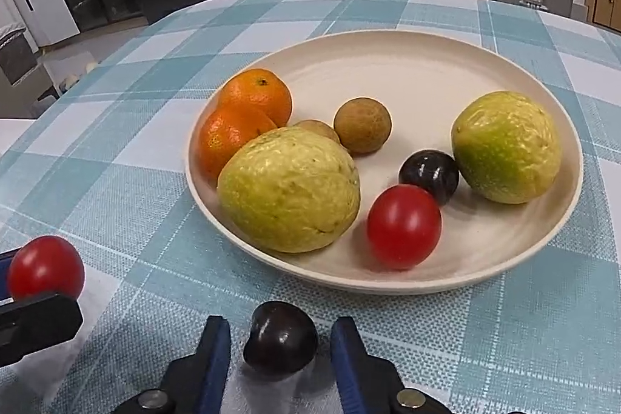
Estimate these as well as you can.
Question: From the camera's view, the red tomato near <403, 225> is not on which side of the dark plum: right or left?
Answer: left

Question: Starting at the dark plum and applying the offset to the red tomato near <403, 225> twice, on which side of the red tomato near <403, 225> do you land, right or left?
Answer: right

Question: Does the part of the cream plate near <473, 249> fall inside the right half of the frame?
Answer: yes

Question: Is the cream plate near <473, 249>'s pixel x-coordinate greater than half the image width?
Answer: yes

